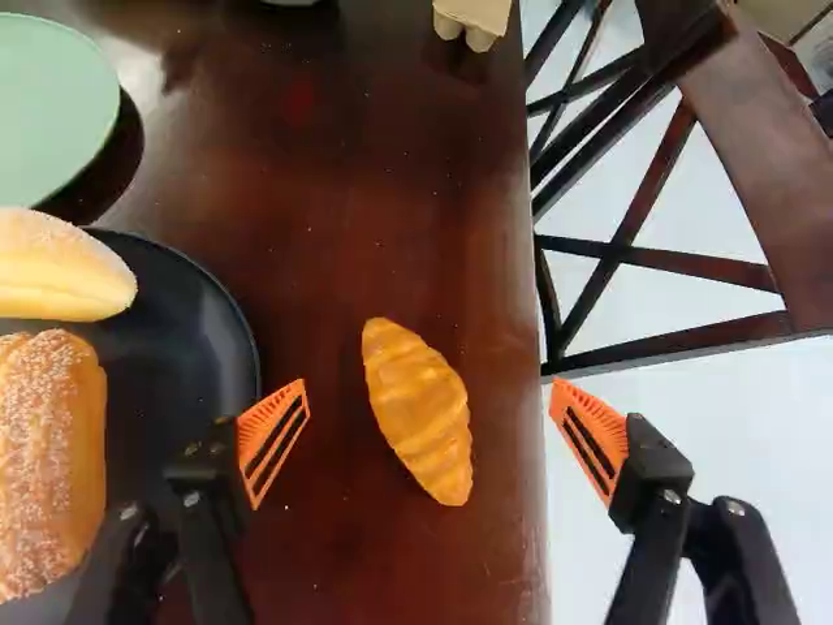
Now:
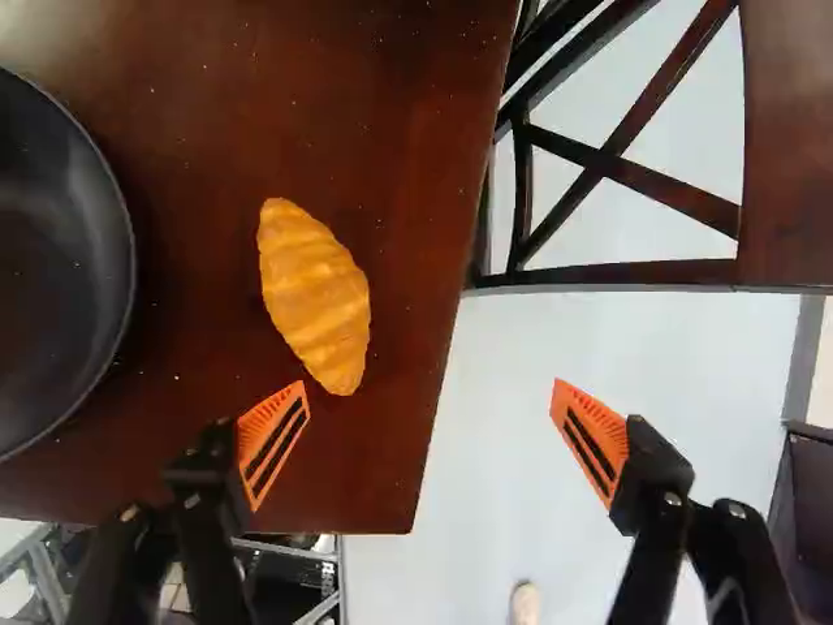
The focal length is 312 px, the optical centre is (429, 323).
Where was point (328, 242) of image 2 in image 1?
[424, 349]
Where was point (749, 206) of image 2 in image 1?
[775, 262]
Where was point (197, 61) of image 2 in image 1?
[303, 225]
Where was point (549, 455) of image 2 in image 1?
hidden
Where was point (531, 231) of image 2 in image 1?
[563, 319]
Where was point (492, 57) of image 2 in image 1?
[519, 191]
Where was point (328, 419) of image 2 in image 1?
[437, 536]
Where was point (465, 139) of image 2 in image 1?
[513, 251]
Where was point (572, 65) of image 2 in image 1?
[565, 187]
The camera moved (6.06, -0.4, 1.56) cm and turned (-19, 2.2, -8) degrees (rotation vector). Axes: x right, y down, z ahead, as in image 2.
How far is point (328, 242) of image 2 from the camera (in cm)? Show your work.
Match in image 1: (424, 349)
Lens distortion: small
With the camera's turn undone = (424, 349) rotated by (19, -2.2, 8) degrees = (415, 242)
Parallax in x = 415 - 328 = 87 px
Pixels from centre = 415 - 429 = -14 px
Depth = (focal length · move right - pixels from centre · move ahead) / parallax = (312 · 6.06 - (-14) · 1.56) / 87 = (1890.72 - (-21.84)) / 87 = 1912.56 / 87 = 22.0 cm
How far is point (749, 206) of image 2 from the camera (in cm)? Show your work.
Match in image 1: (775, 262)
Lens distortion: too large to triangulate
Depth by eye ≈ 27.7 cm
